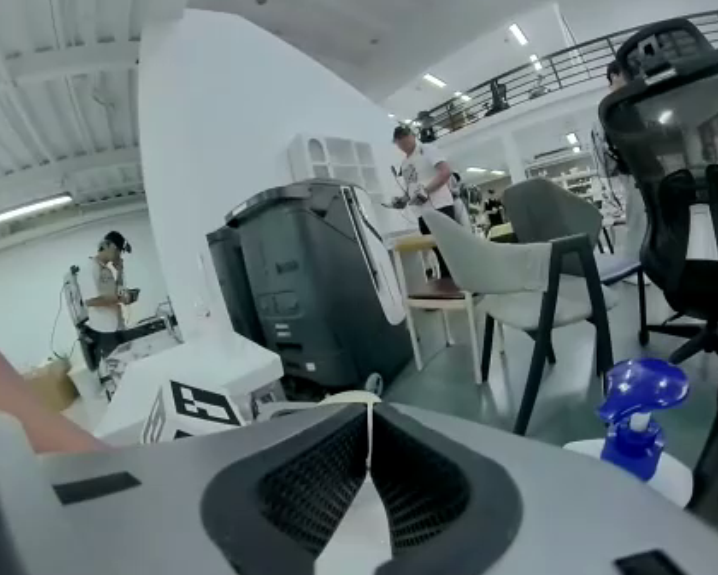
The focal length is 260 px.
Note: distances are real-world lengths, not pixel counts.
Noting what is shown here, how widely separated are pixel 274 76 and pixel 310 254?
259.0 cm

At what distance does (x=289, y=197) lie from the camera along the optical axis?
3.304ft

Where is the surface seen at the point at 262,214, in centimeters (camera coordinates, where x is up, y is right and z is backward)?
(32.1, -43.1, -109.1)

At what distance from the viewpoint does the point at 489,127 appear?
4470mm

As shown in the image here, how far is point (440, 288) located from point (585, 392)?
2.608 ft

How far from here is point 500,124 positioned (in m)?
4.29

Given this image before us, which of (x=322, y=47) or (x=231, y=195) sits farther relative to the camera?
(x=322, y=47)

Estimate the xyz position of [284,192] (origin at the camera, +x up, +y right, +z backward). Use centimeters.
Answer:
(38.6, -30.5, -99.9)

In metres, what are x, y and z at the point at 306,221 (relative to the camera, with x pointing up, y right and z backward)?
(0.271, -0.216, -1.036)

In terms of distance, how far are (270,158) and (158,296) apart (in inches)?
115.02

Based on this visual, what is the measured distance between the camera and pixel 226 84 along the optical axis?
74.75 inches

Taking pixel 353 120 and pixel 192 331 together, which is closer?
pixel 192 331

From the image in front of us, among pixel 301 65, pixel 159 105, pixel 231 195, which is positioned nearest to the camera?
pixel 159 105

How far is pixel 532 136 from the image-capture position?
4.20 metres

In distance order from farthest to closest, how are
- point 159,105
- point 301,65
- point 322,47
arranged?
point 322,47 > point 301,65 > point 159,105

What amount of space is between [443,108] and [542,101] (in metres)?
2.67

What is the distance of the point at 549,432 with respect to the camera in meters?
0.69

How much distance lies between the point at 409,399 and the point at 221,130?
245.1 centimetres

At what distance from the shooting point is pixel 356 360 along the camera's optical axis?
3.618 feet

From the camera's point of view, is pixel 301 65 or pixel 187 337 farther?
pixel 301 65

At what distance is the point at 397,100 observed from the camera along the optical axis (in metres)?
6.54

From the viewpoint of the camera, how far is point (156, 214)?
3.482 ft

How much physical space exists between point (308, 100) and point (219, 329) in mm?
2769
